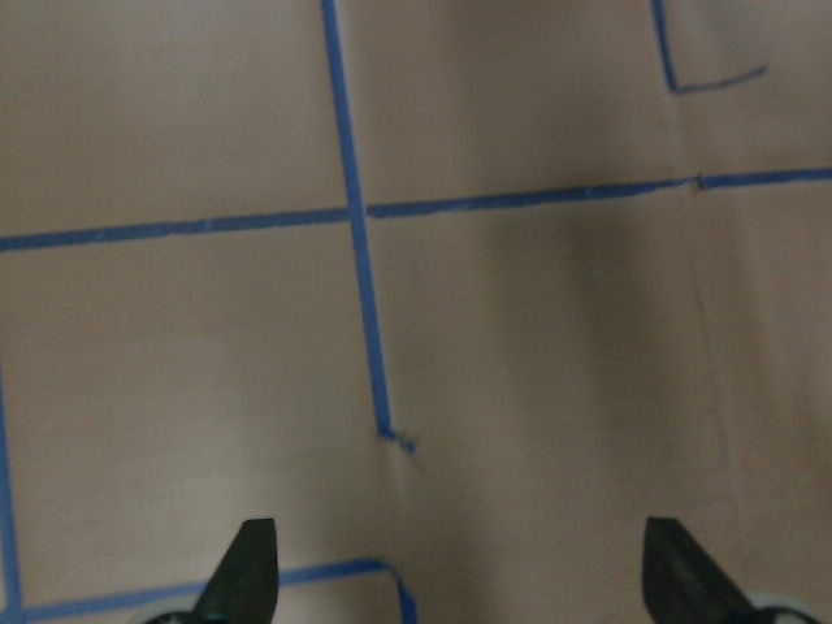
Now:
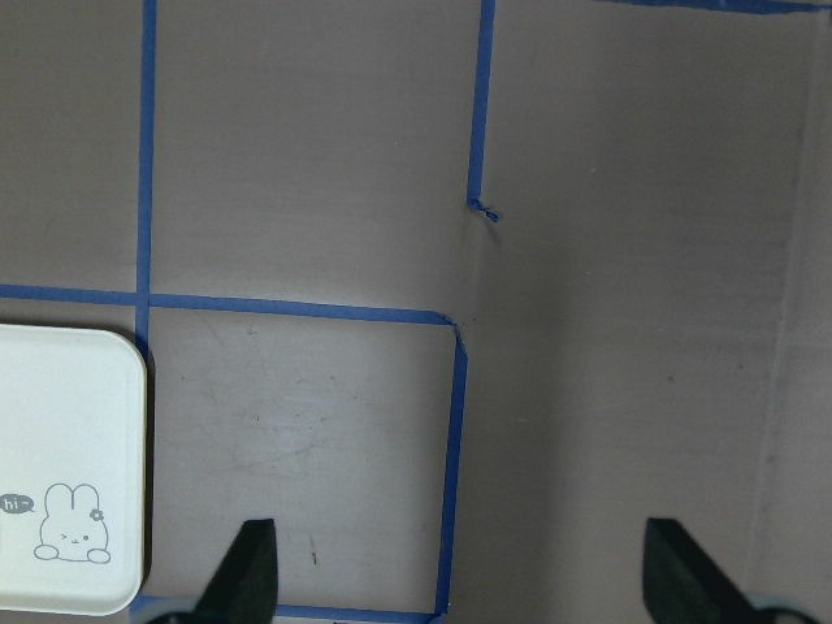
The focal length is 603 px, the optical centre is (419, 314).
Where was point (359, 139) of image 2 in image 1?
[250, 386]
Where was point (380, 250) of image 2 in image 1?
[291, 502]
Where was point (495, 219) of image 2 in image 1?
[412, 447]
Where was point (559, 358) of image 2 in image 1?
[511, 583]
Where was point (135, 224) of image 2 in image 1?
out of view
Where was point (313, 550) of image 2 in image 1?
out of view
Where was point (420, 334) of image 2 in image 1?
[352, 590]
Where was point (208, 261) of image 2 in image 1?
[92, 556]
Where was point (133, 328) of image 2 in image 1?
out of view
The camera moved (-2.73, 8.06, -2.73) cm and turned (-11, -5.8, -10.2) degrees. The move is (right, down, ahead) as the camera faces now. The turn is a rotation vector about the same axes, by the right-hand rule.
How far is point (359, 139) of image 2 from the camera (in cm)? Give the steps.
Match in image 1: (250, 386)
Lens distortion: small
Corrected for the turn = (250, 386) rotated by (11, 5.8, 10.2) degrees = (315, 245)
Disparity in y = 245 - 139 = 106 px
Pixels from centre = 245 - 314 = -69 px
Depth = (focal length * move down - pixels from centre * move ahead) / disparity = (603 * 8.06 - (-69) * (-2.73)) / 106 = (4860.18 - 188.37) / 106 = 4671.81 / 106 = 44.1 cm
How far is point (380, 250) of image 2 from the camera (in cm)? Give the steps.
Match in image 1: (291, 502)
Lens distortion: small
Corrected for the turn = (291, 502) rotated by (11, 5.8, 10.2) degrees = (338, 360)
Disparity in y = 360 - 250 = 110 px
Pixels from centre = 360 - 314 = 46 px
Depth = (focal length * move down - pixels from centre * move ahead) / disparity = (603 * 8.06 - 46 * (-2.73)) / 110 = (4860.18 - (-125.58)) / 110 = 4985.76 / 110 = 45.3 cm
